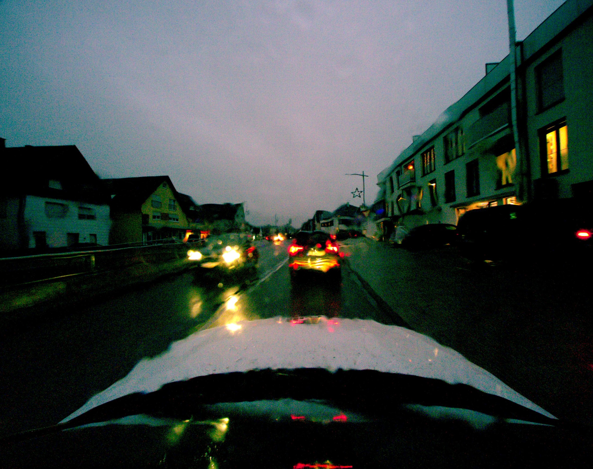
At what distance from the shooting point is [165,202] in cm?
3948

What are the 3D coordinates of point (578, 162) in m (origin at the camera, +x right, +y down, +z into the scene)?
(11.73, -2.92, 9.35)

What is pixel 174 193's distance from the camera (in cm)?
4178

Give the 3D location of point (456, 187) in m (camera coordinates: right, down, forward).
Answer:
(12.06, -3.45, 17.13)

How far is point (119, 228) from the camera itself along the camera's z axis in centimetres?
3401

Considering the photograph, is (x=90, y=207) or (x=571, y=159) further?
(x=90, y=207)

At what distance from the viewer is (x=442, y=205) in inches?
749

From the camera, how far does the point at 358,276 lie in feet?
24.6

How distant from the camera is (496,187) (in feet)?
44.5

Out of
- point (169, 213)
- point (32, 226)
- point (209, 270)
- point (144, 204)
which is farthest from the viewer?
point (169, 213)

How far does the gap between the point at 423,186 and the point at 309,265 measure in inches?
782

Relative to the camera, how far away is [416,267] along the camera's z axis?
8388mm

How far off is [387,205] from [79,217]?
3978 cm

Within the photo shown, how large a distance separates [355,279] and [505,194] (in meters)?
12.0

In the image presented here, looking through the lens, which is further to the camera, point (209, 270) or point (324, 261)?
point (209, 270)

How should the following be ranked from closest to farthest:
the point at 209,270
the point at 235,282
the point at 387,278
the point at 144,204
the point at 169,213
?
1. the point at 387,278
2. the point at 235,282
3. the point at 209,270
4. the point at 144,204
5. the point at 169,213

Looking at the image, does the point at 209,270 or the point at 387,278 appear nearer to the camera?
the point at 387,278

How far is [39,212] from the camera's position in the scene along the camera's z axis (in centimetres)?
2236

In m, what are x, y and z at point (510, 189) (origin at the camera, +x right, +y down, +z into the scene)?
(11.88, -2.44, 12.58)

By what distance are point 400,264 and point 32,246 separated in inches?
1297

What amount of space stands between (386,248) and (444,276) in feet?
33.1

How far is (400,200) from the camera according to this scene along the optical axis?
2842 cm

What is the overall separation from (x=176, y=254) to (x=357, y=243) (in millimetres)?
20721
